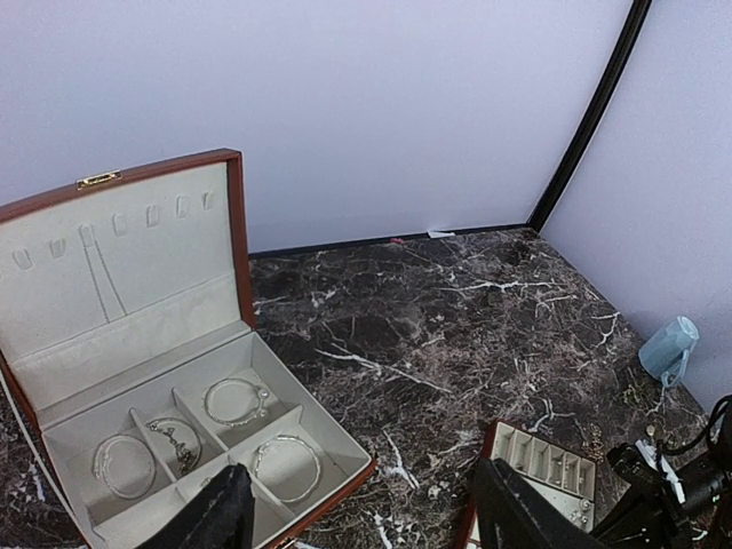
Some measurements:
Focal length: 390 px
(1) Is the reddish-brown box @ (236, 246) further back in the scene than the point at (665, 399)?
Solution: No
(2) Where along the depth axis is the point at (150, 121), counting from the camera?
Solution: 37.2cm
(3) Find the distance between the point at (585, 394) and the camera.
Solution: 49.8cm
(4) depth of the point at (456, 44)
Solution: 49.1cm
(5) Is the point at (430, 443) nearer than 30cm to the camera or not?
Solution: No
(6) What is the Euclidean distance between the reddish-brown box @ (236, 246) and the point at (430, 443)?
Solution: 28.1cm
